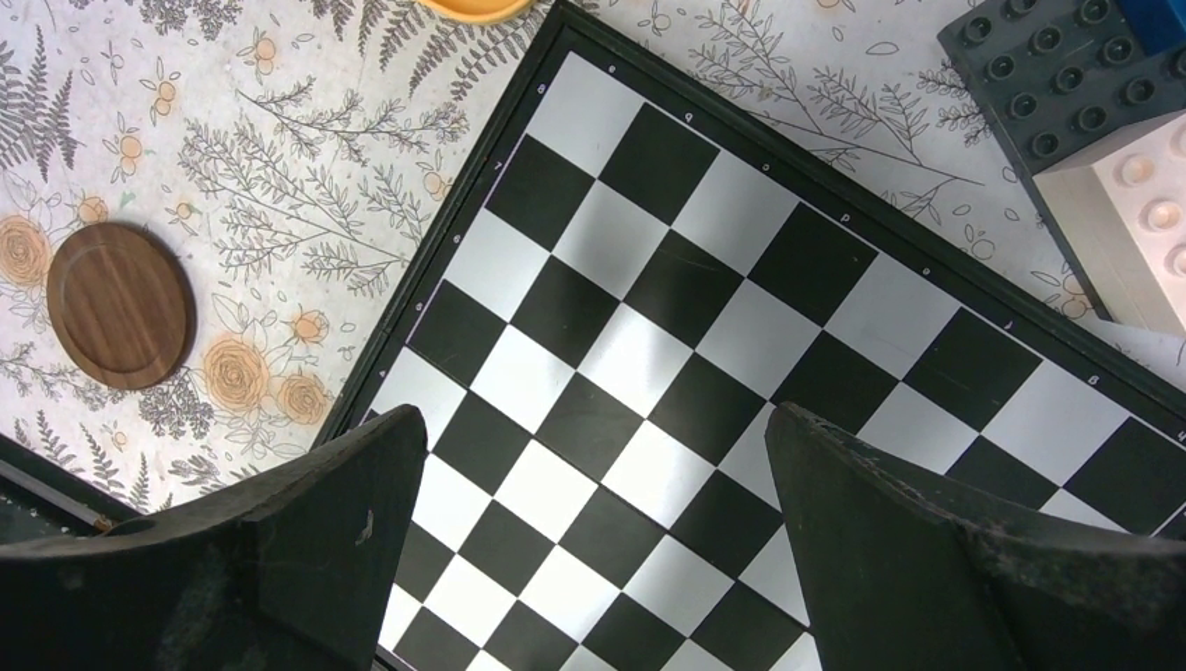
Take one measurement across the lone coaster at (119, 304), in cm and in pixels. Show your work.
Physical size ~ 9.0 cm
Edge pixels: (85, 228), (158, 384)
Size in pixels = sqrt((158 - 85)**2 + (384 - 228)**2) = 172 px
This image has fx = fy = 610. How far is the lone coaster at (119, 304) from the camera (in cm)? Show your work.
Distance from the camera = focal length * physical size / size in pixels = 610 * 9.0 / 172 = 31.9 cm
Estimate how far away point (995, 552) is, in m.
0.065
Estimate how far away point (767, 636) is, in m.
0.260
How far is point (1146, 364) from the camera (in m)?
0.229
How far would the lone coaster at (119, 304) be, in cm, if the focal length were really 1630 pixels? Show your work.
Distance from the camera = focal length * physical size / size in pixels = 1630 * 9.0 / 172 = 85.3 cm
